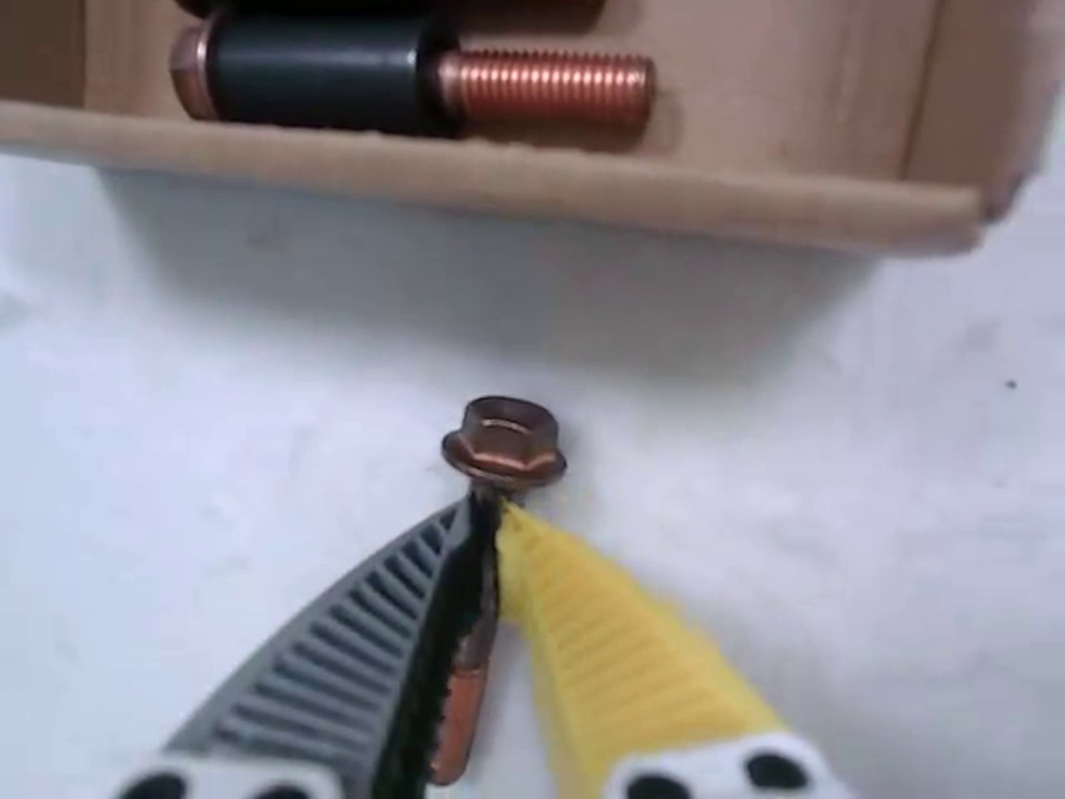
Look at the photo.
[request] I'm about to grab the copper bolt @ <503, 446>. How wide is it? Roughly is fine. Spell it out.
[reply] Two centimetres
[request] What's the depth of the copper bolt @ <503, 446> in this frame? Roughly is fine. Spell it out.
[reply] Eleven centimetres
